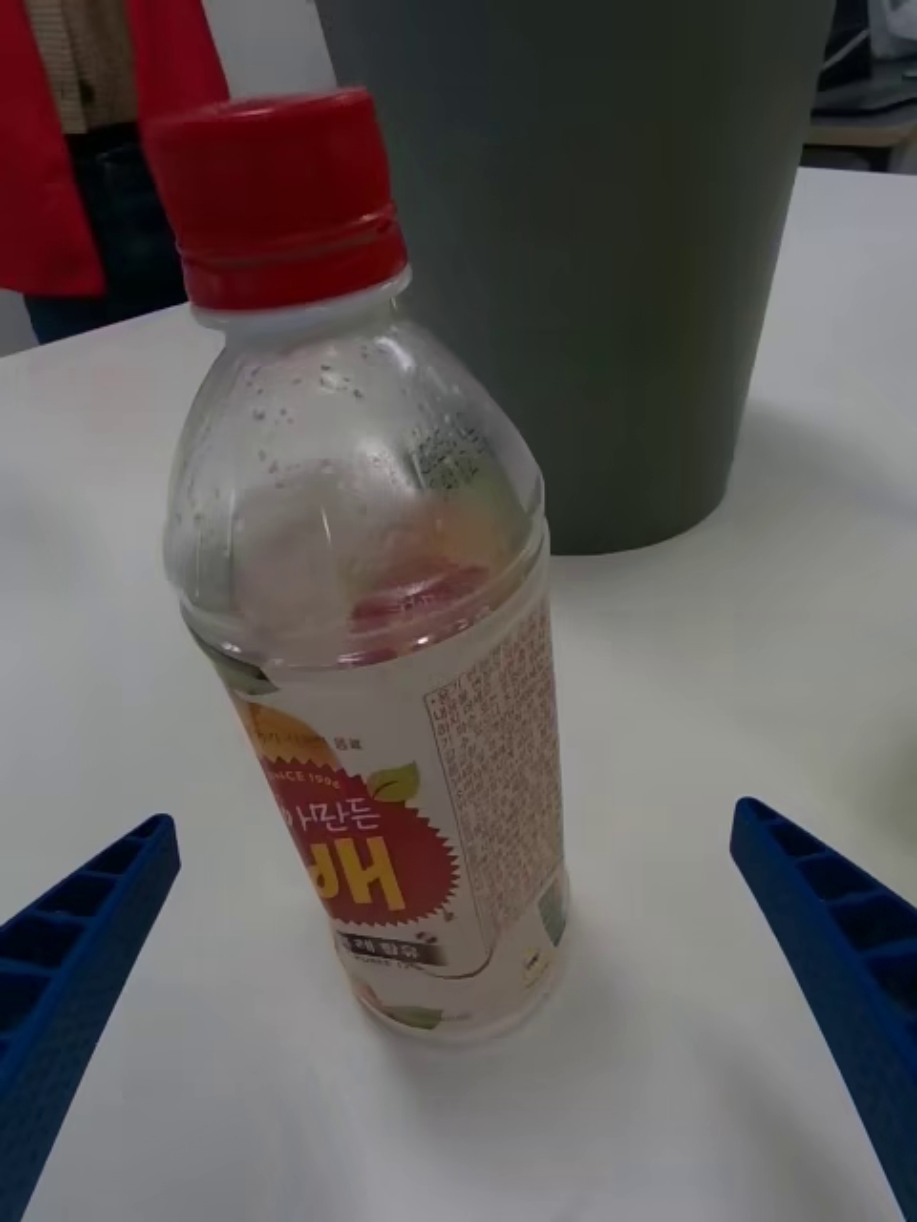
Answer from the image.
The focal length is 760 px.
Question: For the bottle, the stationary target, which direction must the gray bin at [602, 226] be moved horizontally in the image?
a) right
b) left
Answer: b

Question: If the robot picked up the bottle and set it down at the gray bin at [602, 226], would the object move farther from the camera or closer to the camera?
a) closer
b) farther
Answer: b

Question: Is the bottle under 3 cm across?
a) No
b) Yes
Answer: a

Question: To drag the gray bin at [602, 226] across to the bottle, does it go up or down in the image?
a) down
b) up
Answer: a

